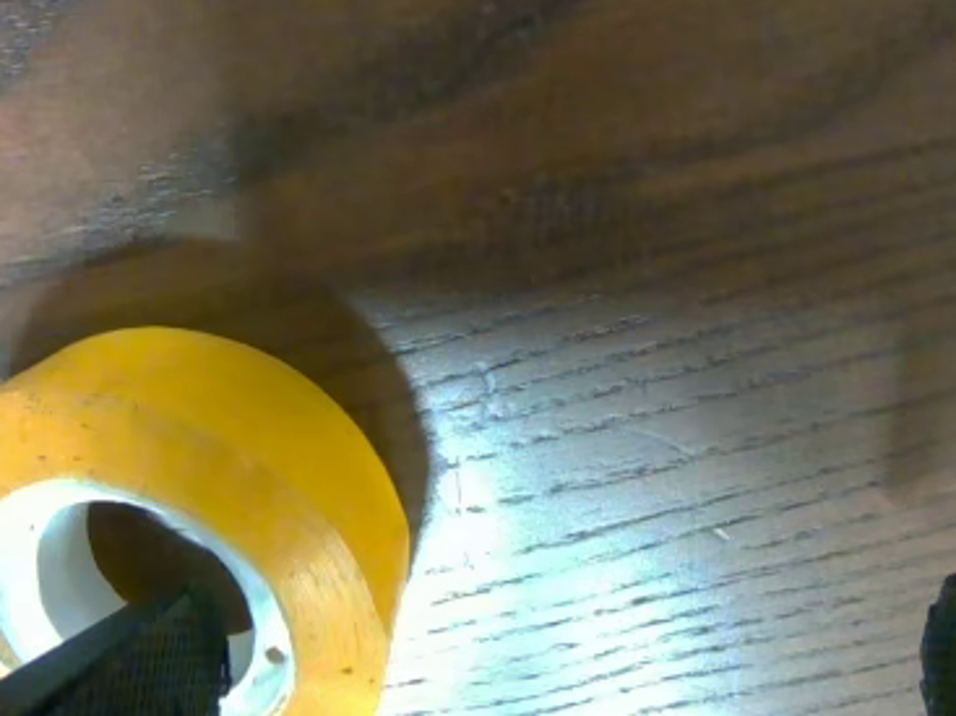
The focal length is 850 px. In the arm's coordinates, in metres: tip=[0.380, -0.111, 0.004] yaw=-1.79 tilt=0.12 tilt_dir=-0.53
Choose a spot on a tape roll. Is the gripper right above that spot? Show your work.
Tape roll: at (160, 420)
Where the gripper would land: (560, 569)
Error right in the image ≈ -0.039 m
Error up in the image ≈ 0.030 m
Image right, in the arm's axes = (cos(yaw), sin(yaw)) = (cos(-1.79), sin(-1.79)) = (-0.217, -0.976)
Image up, in the arm's axes = (-sin(yaw), cos(yaw)) = (0.976, -0.217)
Move = error right × image right + error up × image up = -0.039 × (-0.217, -0.976) + 0.030 × (0.976, -0.217) = (0.038, 0.032) m
New position = tip + move = (0.380, -0.111) + (0.038, 0.032) = (0.418, -0.079) m
Length of the move = √(0.038² + 0.032²) = 0.050 m
Lined up (within 0.02 m)? 0.050 ≥ 0.02, so no
